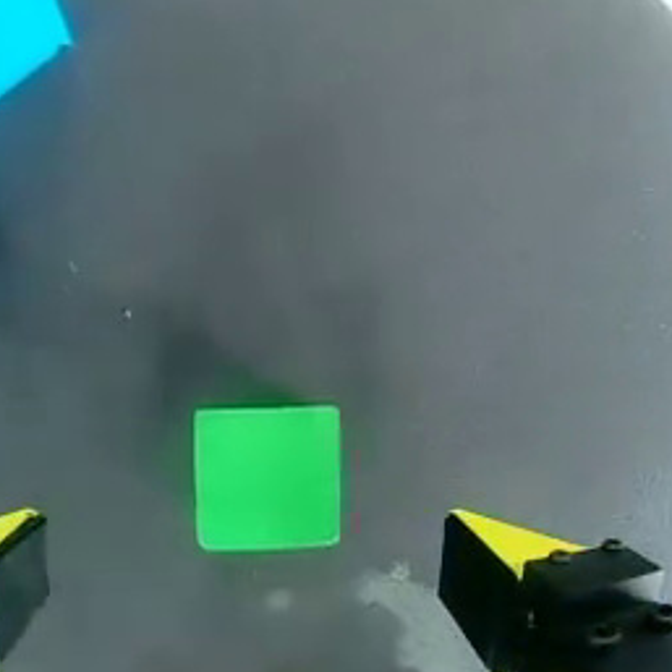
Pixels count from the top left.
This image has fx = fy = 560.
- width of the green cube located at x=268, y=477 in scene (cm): 3
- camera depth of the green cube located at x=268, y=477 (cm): 11
